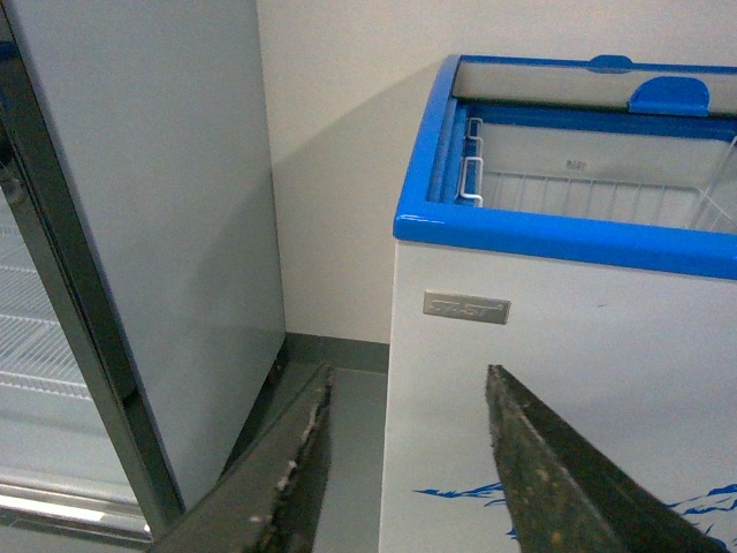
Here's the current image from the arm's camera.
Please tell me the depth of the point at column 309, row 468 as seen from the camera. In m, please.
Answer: ~0.077 metres.
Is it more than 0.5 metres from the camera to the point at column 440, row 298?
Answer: No.
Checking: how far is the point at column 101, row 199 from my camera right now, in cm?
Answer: ~48.0 centimetres.
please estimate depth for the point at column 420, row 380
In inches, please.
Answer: ~16.8 inches.
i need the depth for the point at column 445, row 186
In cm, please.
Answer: ~41.8 centimetres.
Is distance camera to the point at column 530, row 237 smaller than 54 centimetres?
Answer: Yes.
